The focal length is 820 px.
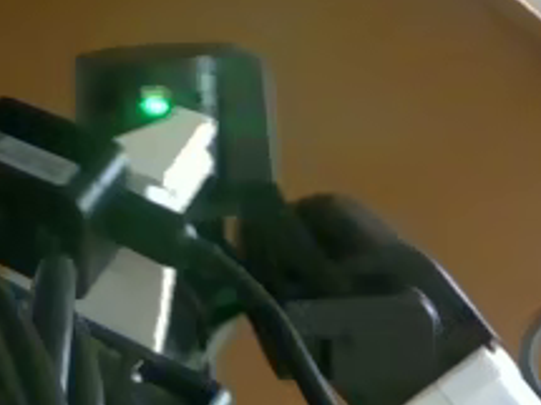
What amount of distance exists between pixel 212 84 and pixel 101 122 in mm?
42

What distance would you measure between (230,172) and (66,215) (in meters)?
0.117

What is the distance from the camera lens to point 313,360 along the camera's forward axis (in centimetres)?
31.0

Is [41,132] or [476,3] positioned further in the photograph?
[476,3]

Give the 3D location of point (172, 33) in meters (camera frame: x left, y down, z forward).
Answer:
(0.118, -0.203, 0.977)

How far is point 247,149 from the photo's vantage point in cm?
30.0

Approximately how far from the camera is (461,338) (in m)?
0.323

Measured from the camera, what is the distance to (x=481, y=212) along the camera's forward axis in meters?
0.966

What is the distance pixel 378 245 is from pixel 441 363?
0.158ft

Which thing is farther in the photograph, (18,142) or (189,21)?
(189,21)

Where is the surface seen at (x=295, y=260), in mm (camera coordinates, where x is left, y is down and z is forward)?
(-8, 21, 313)

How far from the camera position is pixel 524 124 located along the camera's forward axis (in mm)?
953

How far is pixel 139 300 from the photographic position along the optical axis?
0.228m

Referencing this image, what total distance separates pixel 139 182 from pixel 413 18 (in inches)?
31.27

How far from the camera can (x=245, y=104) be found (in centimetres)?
29.6

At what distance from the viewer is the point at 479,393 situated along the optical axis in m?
0.333

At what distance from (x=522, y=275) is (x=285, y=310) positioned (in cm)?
71.8

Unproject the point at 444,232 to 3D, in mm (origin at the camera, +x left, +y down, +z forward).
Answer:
(-183, 32, 971)

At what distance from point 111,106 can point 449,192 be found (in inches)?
28.84

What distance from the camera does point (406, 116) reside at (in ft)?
3.153
